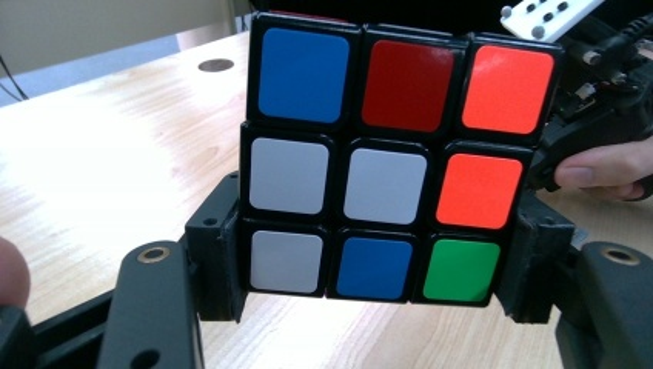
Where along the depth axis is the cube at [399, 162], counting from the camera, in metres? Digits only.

0.076

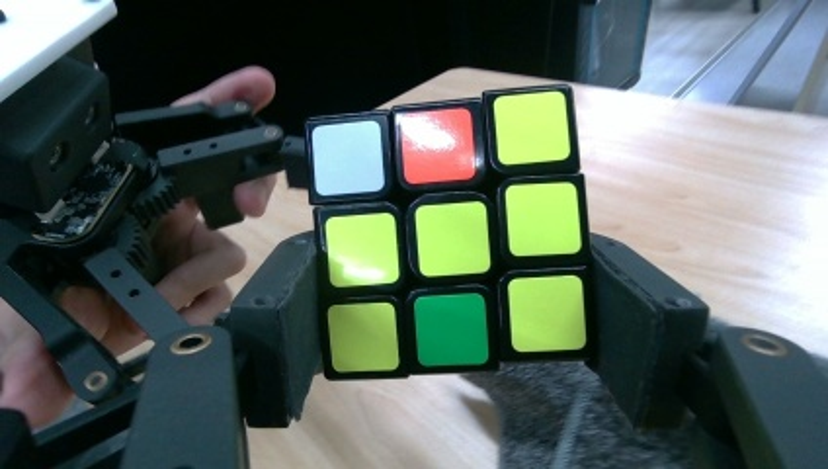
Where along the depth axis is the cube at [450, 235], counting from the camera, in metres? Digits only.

0.091

